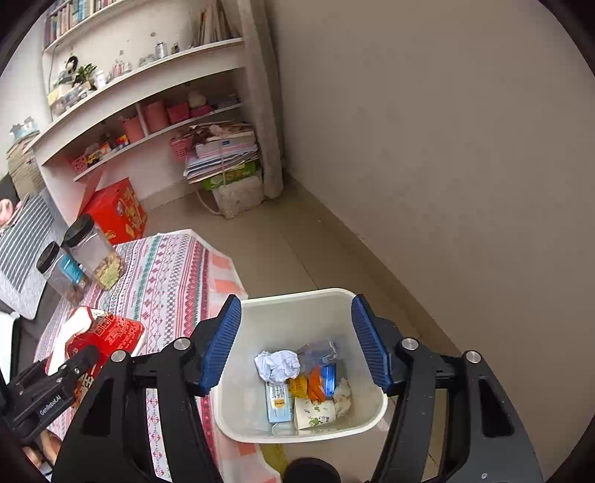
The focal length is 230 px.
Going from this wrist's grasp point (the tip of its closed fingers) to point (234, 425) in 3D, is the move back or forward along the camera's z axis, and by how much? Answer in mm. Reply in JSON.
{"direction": "forward", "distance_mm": 104}

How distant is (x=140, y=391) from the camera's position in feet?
0.19

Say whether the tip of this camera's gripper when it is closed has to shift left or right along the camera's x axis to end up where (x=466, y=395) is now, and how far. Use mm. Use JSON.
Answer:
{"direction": "right", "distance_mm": 53}

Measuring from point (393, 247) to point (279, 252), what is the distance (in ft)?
1.32

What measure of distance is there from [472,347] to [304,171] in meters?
0.82

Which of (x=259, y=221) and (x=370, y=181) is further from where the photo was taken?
(x=259, y=221)

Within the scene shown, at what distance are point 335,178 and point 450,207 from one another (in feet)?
1.35

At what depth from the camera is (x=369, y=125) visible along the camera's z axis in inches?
18.07

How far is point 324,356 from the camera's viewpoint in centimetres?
39.7

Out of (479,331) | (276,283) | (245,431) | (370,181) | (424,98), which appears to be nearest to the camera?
(245,431)

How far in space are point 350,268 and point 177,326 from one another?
0.54m

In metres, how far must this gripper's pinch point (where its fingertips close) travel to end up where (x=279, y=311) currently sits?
0.25

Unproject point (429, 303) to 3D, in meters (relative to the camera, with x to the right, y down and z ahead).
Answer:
(0.308, 0.144, 0.461)

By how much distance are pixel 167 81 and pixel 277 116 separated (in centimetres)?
47.9

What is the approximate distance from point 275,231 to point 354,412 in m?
0.69

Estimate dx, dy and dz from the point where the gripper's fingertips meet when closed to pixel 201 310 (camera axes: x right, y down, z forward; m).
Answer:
(-0.167, 0.079, 0.228)

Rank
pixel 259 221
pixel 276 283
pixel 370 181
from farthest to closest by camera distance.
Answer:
pixel 259 221, pixel 276 283, pixel 370 181

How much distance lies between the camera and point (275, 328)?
15.34 inches

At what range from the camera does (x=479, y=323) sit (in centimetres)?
32.5

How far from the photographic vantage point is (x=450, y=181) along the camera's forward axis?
324 mm

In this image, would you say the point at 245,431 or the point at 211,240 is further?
the point at 211,240

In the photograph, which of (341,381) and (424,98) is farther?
(341,381)

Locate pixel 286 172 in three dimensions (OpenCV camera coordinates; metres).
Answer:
(-0.055, -0.331, 1.042)

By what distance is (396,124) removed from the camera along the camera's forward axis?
387mm

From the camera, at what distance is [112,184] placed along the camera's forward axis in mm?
952

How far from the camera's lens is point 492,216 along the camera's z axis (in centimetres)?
26.2

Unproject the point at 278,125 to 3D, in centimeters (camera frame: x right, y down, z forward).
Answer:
(-8.2, -50.1, 88.7)
